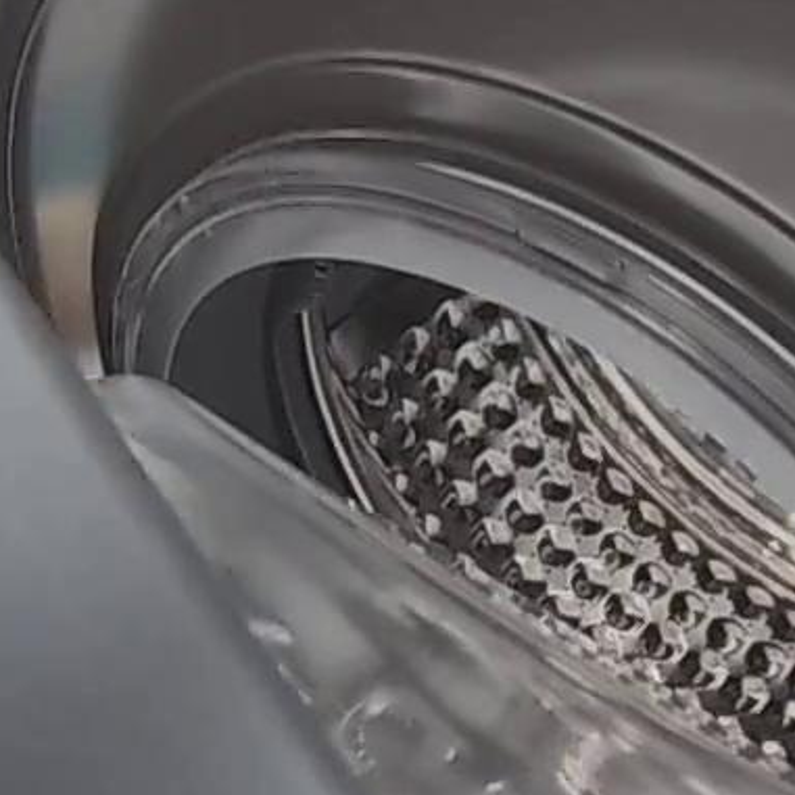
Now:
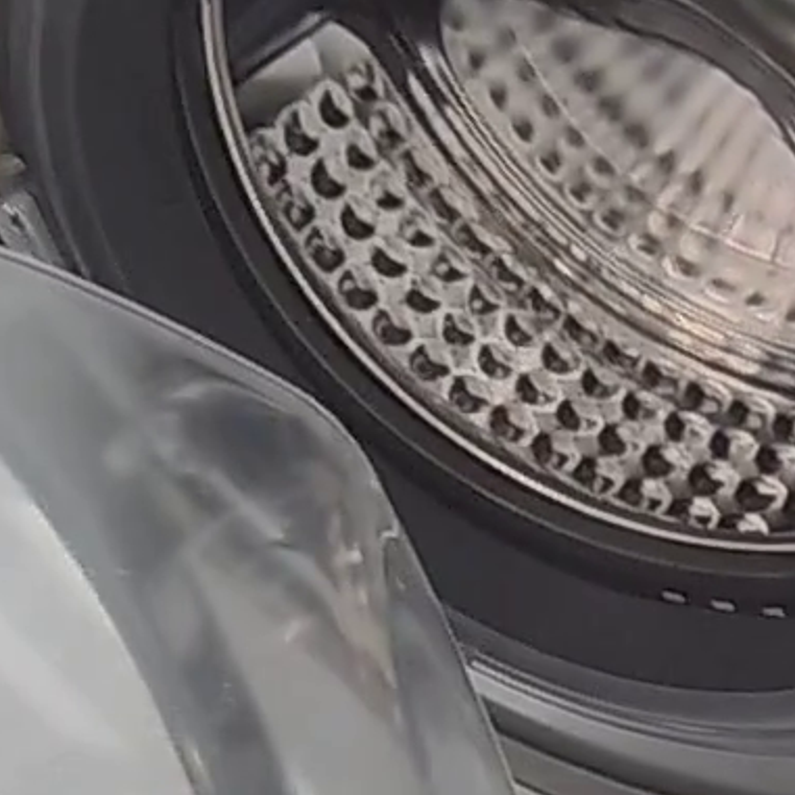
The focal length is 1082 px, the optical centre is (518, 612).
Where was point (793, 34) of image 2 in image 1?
out of view
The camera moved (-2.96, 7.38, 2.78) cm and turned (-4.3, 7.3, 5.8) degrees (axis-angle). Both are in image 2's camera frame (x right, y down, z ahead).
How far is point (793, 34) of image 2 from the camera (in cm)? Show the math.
Same point in image 1: out of view, so can't triangulate
Depth by eye ≈ 44.2 cm
